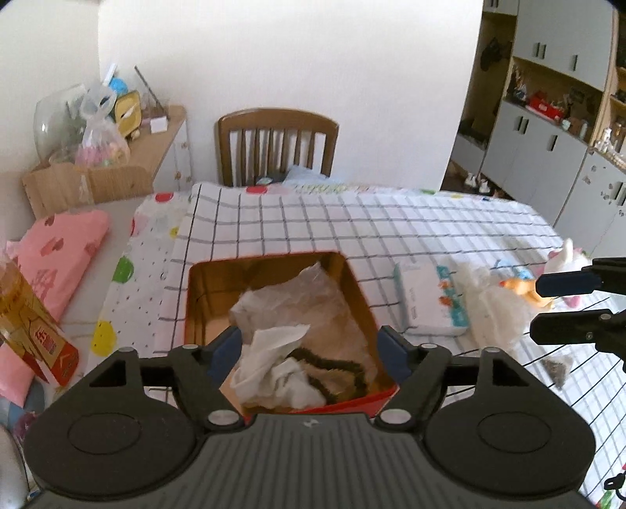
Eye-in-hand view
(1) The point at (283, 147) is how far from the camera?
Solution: about 107.7 cm
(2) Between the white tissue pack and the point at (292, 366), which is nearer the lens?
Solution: the point at (292, 366)
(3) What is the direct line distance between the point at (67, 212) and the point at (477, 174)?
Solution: about 307.6 cm
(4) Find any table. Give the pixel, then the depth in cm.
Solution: (352, 219), 50.9 cm
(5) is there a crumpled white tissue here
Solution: yes
